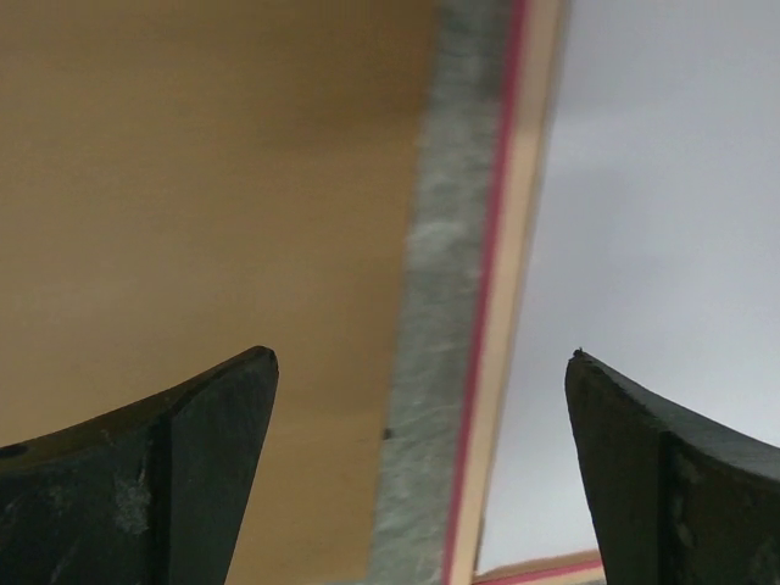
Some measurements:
Along the gripper's forward direction, how far do the fingertips have left to the plain white sheet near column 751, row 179? I need it in cm. Leave out the unit.
15.8
Operator question: is the plain white sheet on the right of the gripper? Return a boolean.
True
